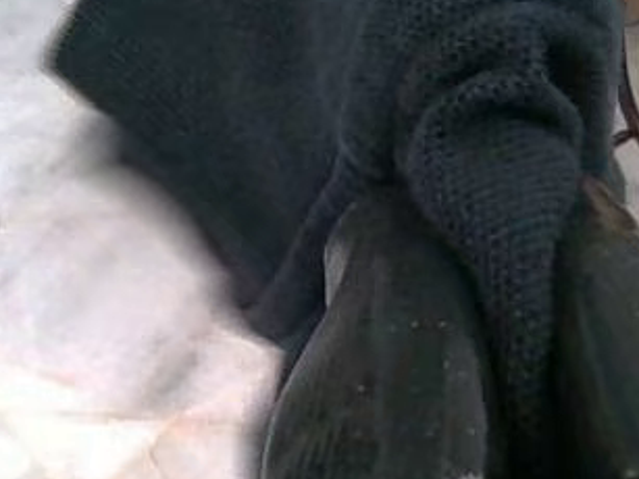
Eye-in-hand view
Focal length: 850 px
(1) 3.7 cm — is the spot at (490,38) closer than that to the camera? (yes/no)
Solution: no
(2) Could you estimate how far the spot at (163,390) is from the camera? (Unit: centimetres) Number only.
Solution: 93.7
(3) What's the camera's distance to the spot at (211,13)? (Unit: centimetres) Number only.
Solution: 11.9
(4) What's the camera depth reading for the spot at (302,242)? (Unit: centimetres) Number only.
Solution: 10.7
(5) Depth reading at the spot at (173,353)? (Unit: centimetres) Number only.
Solution: 96.9
